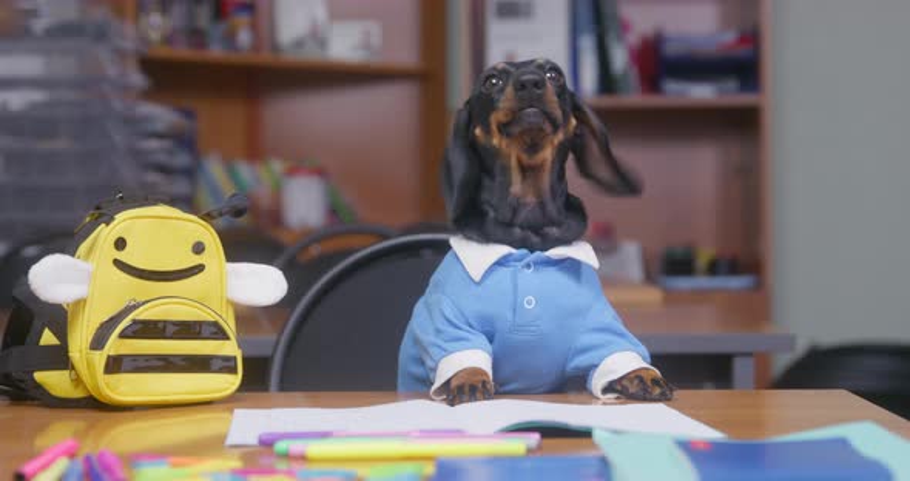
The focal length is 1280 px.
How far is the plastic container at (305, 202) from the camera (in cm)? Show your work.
Opposite edges: (303, 165), (303, 230)
Physical span ≈ 19.7 cm
Span in pixels = 230 − 165 = 65 px
Depth = focal length × physical span ÷ span in pixels = 1280 × 19.7 ÷ 65 = 387.9 cm
